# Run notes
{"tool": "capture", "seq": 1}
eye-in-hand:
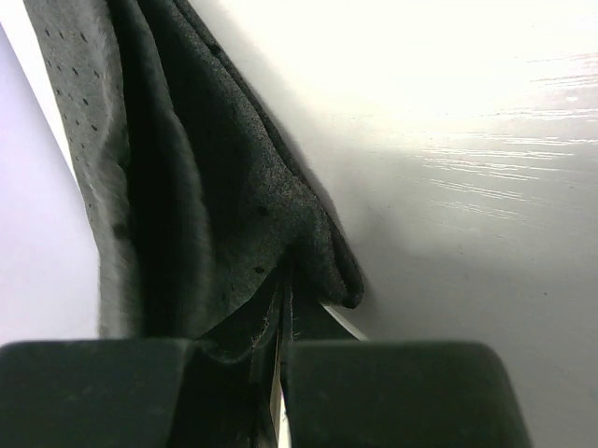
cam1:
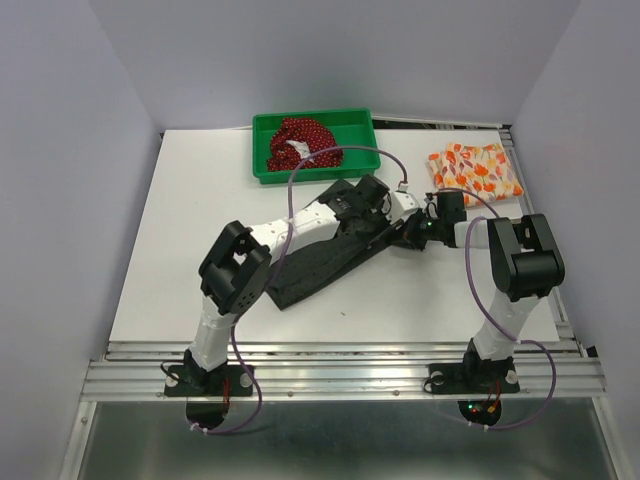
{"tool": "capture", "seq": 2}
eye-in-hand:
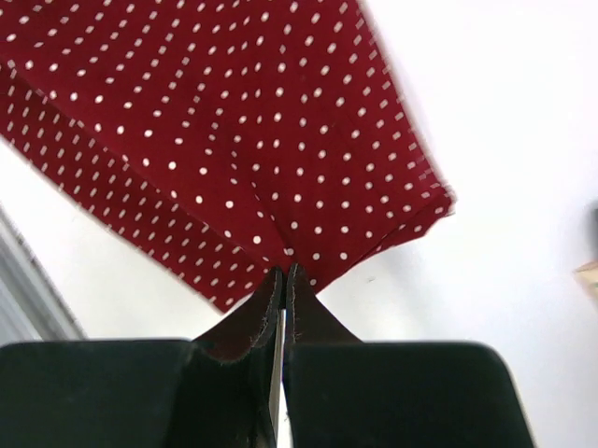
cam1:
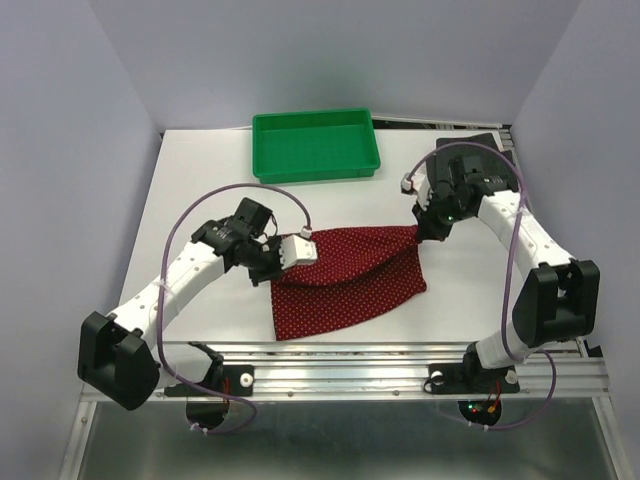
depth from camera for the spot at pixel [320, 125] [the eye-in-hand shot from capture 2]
228mm.
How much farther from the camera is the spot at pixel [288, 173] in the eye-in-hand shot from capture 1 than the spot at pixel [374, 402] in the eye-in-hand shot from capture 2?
91mm.
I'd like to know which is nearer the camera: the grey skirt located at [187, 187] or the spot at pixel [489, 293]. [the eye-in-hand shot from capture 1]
The spot at pixel [489, 293].
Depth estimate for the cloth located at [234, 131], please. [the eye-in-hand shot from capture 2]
228mm.
